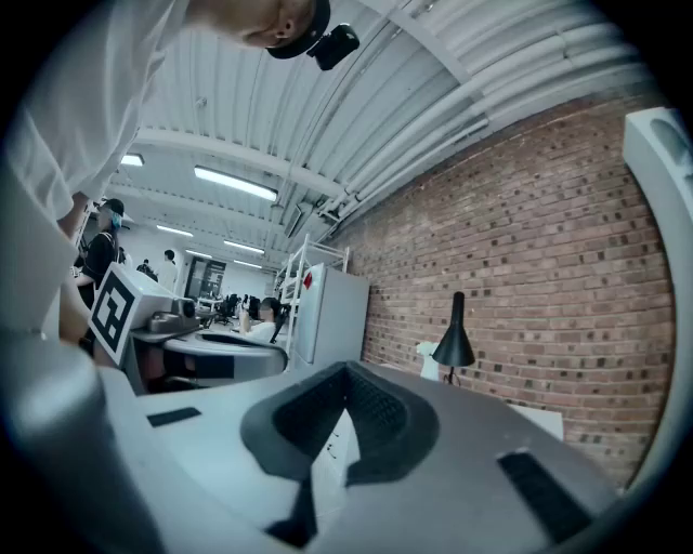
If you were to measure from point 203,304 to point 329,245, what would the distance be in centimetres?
464.5

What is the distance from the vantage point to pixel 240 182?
1.698m

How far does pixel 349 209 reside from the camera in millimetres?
2113

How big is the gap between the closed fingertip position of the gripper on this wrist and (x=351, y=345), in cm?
149.7

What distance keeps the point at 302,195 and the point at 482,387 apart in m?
3.132

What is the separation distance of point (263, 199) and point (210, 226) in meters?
2.658

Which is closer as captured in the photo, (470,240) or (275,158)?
(470,240)

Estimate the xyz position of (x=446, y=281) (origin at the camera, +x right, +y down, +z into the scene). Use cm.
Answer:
(68.5, 3.6, 102.9)

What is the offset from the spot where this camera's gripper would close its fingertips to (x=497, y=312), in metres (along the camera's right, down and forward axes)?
(0.834, 0.143, 0.598)

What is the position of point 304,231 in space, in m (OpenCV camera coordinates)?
(-0.840, -0.904, 3.111)

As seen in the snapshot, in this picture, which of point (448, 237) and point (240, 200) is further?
point (240, 200)

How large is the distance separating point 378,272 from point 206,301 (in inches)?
211.10

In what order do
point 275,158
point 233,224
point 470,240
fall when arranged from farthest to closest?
point 233,224, point 275,158, point 470,240

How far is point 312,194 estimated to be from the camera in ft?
8.237

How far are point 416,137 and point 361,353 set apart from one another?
227.0 centimetres

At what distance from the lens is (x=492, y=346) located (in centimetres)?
68.0

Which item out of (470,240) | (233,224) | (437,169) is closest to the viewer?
(470,240)

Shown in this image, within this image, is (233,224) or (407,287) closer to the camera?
(407,287)

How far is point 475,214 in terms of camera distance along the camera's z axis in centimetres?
91.4

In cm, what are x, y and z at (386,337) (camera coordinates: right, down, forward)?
(34.5, 53.9, 139.1)

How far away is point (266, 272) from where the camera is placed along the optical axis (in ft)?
17.178

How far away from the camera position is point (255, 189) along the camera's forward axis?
1845mm

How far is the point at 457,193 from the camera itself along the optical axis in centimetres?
105.8

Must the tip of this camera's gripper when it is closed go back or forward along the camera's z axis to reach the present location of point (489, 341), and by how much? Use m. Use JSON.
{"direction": "forward", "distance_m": 0.591}

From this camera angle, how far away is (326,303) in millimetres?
1389

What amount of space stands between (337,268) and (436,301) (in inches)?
64.56

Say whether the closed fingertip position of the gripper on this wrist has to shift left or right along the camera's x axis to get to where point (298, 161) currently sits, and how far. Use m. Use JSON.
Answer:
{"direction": "left", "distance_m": 0.635}
